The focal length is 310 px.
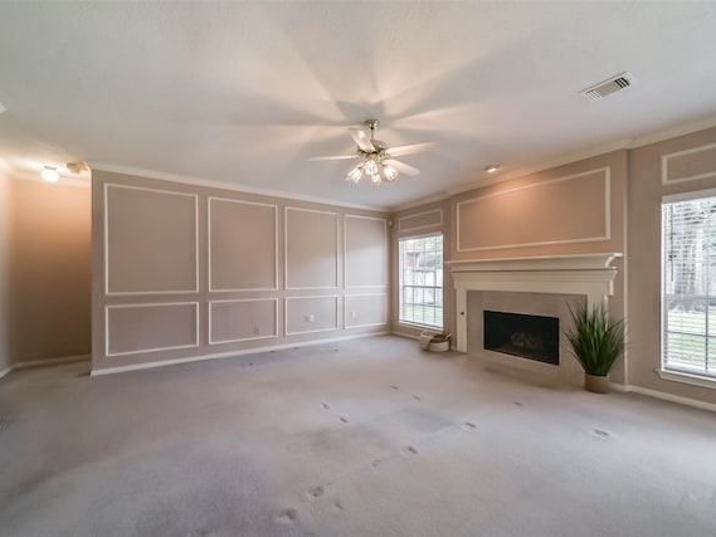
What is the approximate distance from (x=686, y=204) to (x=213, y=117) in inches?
177

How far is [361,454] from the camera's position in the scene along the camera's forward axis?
2.15 metres

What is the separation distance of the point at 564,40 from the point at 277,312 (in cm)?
474

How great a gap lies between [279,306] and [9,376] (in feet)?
11.1

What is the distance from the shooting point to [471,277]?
15.8 ft

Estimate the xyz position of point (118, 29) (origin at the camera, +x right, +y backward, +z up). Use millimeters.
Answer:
(-1328, -1738, 1326)

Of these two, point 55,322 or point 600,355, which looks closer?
point 600,355

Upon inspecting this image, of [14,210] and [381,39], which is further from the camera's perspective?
[14,210]

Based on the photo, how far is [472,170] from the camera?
4.19 m

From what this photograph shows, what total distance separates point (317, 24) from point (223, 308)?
4058 mm

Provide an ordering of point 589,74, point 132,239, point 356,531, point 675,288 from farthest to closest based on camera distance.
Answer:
point 132,239 → point 675,288 → point 589,74 → point 356,531

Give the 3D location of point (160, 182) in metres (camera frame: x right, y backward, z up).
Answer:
(-2.72, -4.30, 1.18)

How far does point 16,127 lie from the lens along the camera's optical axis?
9.66ft

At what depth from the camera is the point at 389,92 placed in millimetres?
2306

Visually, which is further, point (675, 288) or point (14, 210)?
point (14, 210)

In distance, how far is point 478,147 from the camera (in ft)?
11.2

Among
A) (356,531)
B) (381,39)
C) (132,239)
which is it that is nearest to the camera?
(356,531)

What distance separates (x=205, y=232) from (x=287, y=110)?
2.76m

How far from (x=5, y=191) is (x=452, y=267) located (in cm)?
616

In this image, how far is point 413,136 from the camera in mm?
3044

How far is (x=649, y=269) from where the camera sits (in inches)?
125

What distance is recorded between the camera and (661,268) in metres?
3.10

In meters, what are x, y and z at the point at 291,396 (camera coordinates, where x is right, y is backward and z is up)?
(-0.68, -3.19, -1.31)
